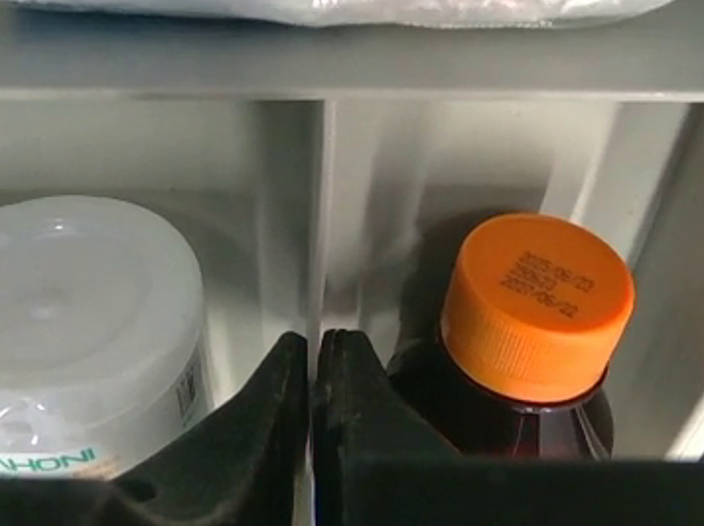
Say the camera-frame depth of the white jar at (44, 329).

About 11.4 centimeters

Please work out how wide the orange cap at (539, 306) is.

About 2.7 centimeters

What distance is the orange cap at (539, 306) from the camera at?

About 11.8 centimeters

